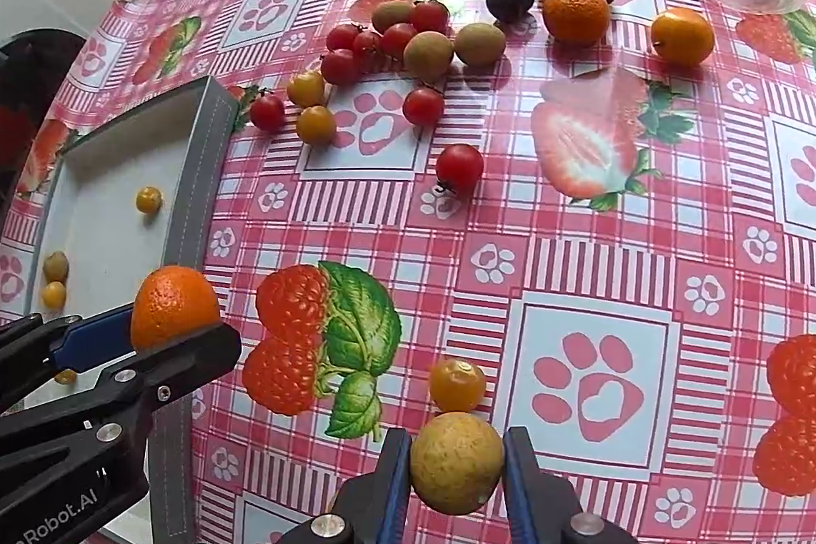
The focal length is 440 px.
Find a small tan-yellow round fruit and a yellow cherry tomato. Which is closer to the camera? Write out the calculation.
Small tan-yellow round fruit: at (456, 462), depth ≈ 10.4 cm
Yellow cherry tomato: at (458, 385), depth ≈ 17.3 cm
Depths: 10.4 < 17.3
Closer: small tan-yellow round fruit
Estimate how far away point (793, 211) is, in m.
0.168
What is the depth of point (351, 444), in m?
0.199
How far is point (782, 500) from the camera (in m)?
0.153
